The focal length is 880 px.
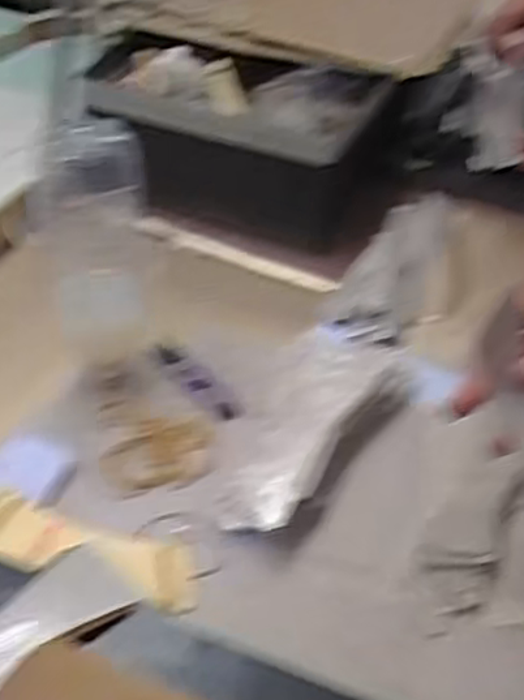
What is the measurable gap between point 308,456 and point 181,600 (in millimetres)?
121

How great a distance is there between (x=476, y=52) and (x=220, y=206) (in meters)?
0.434

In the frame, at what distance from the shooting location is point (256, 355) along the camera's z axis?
0.679 meters

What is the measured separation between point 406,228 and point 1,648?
51.5cm

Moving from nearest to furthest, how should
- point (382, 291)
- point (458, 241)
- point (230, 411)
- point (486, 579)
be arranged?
point (486, 579), point (230, 411), point (382, 291), point (458, 241)

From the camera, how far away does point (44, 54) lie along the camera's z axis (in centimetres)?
101.3

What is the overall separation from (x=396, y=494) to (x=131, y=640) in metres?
0.199

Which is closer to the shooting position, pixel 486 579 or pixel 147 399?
pixel 486 579

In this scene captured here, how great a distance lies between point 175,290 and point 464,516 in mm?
320

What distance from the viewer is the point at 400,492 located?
572 mm

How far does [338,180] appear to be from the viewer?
32.18 inches

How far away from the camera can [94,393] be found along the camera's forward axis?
63.7 cm

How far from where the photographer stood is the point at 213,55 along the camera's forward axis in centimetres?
83.9

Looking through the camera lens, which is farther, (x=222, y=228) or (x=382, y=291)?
(x=222, y=228)

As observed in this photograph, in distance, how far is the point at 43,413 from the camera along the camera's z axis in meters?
0.622

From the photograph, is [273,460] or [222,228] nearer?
[273,460]

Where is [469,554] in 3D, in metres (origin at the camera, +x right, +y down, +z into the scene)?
(0.124, 0.122, 0.532)

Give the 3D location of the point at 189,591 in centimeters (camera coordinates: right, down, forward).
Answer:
(-4.3, 14.4, 51.7)

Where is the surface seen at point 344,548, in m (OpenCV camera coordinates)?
(0.051, 0.123, 0.547)

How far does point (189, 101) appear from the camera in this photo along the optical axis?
0.795 meters

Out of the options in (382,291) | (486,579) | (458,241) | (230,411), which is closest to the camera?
(486,579)

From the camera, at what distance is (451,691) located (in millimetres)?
492

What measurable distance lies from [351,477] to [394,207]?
33.3 cm
